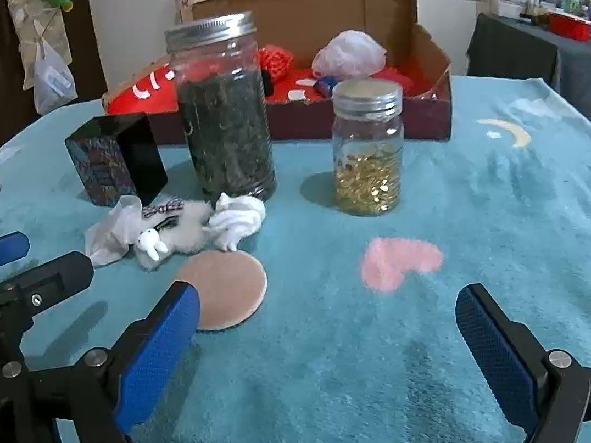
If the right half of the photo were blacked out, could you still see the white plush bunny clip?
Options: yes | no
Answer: yes
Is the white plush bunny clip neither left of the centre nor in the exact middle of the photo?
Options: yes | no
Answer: no
